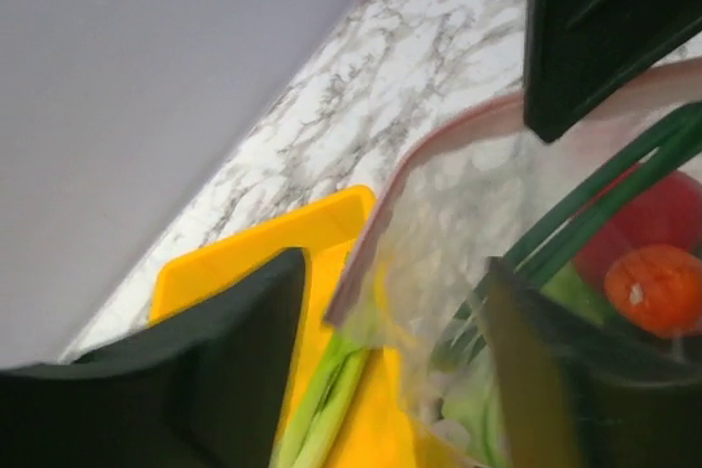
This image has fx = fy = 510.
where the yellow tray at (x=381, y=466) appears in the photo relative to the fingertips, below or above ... below
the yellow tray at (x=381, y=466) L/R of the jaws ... left
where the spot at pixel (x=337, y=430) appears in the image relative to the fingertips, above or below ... below
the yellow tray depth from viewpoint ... 393 mm
